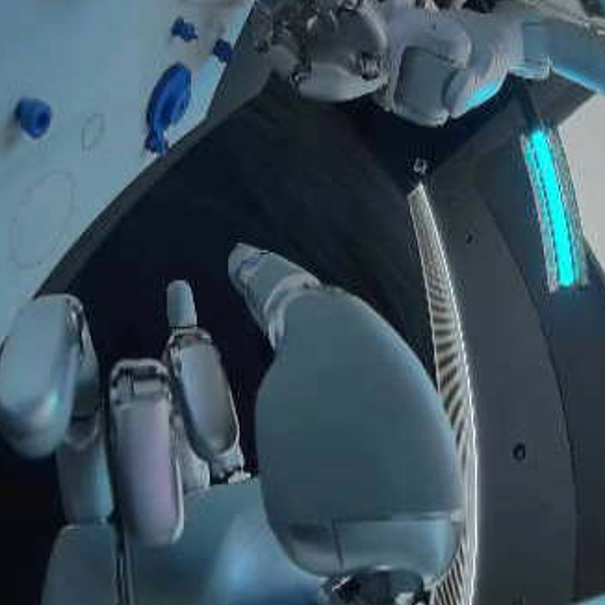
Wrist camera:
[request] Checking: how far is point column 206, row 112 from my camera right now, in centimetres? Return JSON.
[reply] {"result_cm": 35.2}
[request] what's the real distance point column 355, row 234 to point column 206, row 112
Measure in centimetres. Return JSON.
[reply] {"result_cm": 111.8}
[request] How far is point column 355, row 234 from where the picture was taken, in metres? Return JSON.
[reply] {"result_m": 1.379}
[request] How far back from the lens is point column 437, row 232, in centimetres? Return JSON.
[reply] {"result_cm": 199.8}
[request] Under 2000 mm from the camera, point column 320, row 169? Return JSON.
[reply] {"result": true}
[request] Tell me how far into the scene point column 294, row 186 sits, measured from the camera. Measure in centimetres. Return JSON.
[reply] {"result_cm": 116.9}
